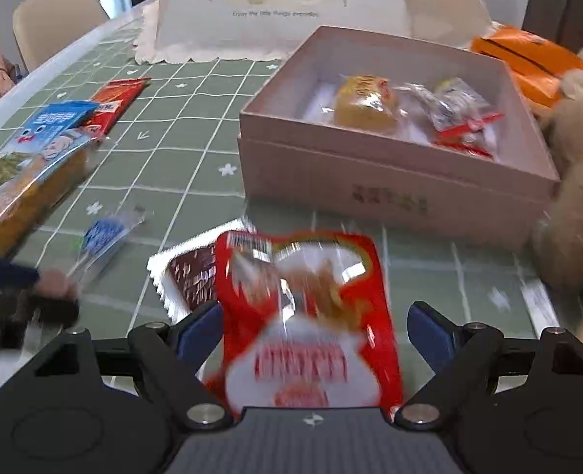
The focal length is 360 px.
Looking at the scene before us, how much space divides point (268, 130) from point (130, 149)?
0.160 meters

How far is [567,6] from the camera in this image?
1.015m

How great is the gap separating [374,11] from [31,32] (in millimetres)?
983

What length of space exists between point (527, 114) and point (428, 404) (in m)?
0.248

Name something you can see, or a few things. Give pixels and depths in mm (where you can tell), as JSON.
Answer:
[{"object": "pink box", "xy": [387, 163], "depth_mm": 200}, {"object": "red snack packet", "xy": [304, 281]}]

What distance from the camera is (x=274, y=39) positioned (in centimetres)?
42.0

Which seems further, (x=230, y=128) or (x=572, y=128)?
(x=230, y=128)

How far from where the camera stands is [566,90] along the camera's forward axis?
24.3 centimetres

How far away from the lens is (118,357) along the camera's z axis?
80 millimetres

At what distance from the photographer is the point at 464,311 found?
18.9cm

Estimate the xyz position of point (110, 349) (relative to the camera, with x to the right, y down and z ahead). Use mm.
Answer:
(-45, 28, 80)

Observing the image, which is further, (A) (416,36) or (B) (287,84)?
(A) (416,36)

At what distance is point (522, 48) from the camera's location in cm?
31.3

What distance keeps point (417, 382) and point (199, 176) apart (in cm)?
20.8

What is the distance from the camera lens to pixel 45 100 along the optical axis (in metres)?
0.392

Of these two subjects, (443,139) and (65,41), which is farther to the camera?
(65,41)

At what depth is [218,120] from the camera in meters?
0.323

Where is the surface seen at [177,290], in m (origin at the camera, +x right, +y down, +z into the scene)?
(-0.066, 0.031, 0.204)
